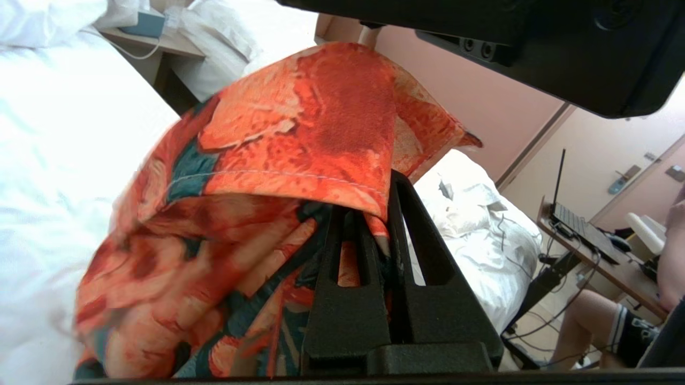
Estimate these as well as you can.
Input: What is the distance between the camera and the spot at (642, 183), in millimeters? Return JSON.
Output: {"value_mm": 2955}
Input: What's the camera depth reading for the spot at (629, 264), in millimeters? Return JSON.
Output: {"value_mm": 1181}
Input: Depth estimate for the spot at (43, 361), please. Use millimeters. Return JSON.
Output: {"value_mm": 330}
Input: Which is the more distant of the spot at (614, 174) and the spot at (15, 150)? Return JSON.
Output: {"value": "spot at (614, 174)"}
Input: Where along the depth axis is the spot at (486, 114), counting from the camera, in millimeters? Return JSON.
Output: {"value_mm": 2707}
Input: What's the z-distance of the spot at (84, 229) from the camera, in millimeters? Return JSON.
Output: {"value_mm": 472}
